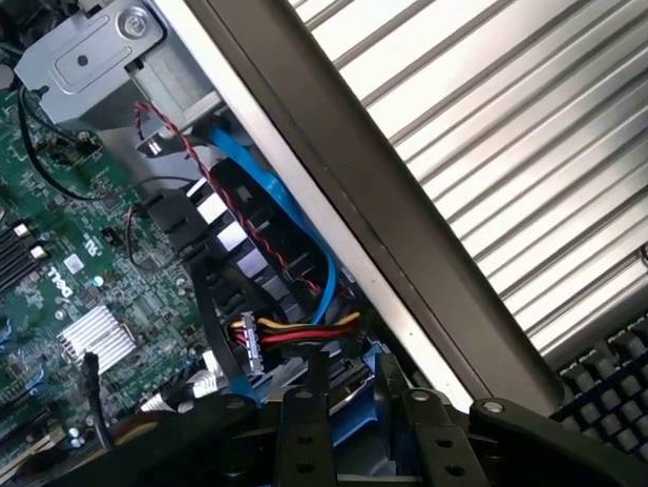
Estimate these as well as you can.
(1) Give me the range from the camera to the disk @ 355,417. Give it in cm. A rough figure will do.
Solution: Maybe 22 cm.
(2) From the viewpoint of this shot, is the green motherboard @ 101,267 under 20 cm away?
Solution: No.
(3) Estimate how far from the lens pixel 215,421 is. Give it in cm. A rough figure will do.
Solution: That's 9 cm.
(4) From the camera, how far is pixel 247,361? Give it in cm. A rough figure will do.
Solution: That's 16 cm.
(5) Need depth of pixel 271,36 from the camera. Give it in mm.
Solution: Depth: 174 mm.
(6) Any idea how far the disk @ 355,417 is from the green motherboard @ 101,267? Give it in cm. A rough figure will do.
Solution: 23 cm or so.
